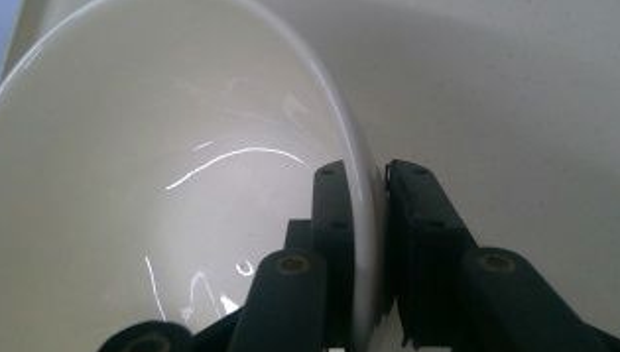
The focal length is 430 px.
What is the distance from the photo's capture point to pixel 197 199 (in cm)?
16.5

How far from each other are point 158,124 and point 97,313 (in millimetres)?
75

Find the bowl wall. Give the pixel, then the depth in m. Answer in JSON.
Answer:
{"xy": [164, 177], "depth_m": 0.168}

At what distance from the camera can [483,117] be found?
0.396ft

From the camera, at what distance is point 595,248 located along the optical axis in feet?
0.348

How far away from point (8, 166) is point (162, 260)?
0.201 feet

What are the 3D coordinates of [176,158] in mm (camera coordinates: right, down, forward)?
(-50, -7, 165)

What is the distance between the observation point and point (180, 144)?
0.163 m

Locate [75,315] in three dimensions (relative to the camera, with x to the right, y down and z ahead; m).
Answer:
(-0.085, 0.051, 0.160)

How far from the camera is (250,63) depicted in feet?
0.388

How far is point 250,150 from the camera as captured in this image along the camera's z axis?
6.03 inches

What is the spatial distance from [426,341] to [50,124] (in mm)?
140

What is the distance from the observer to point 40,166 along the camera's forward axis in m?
0.154

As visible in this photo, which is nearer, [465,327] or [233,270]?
[465,327]

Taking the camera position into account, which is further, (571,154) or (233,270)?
(233,270)

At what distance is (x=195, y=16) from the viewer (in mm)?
108

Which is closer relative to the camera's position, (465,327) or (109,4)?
(465,327)

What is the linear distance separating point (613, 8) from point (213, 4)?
10.1 centimetres
